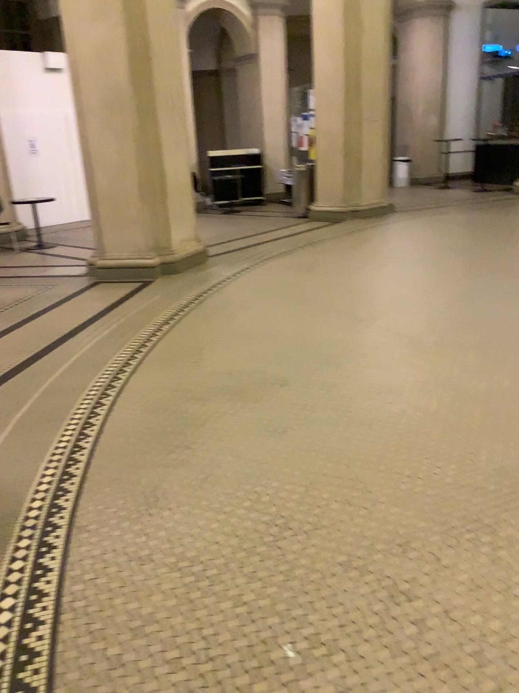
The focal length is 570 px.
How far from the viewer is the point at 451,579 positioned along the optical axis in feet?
6.10

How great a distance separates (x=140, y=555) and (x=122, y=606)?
238 millimetres

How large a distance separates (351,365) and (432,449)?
1.07 metres

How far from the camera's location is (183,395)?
3328 mm

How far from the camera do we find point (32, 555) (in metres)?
2.08

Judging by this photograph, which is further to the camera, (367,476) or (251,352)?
(251,352)

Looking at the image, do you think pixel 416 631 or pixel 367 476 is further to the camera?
pixel 367 476

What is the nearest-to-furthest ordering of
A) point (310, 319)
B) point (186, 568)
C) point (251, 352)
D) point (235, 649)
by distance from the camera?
point (235, 649), point (186, 568), point (251, 352), point (310, 319)

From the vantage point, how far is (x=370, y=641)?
5.39 ft

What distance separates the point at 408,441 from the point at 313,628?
1.19 metres

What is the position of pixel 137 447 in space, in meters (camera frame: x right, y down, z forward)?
(-0.59, 0.52, 2.79)

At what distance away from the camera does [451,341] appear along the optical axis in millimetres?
3945

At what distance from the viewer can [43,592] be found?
1.90 metres

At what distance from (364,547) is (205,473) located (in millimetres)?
805

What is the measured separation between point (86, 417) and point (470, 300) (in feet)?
10.8

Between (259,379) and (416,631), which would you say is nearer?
(416,631)

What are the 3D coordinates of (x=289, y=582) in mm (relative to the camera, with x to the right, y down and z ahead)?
(101, 795, 1880)

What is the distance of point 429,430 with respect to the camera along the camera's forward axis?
109 inches

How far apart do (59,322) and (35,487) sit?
255 centimetres

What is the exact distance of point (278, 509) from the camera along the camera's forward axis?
89.0 inches

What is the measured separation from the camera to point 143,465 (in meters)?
2.62

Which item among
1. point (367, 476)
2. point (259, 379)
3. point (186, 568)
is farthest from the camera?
point (259, 379)

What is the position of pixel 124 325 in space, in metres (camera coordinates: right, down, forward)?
(-1.09, -0.11, 4.66)
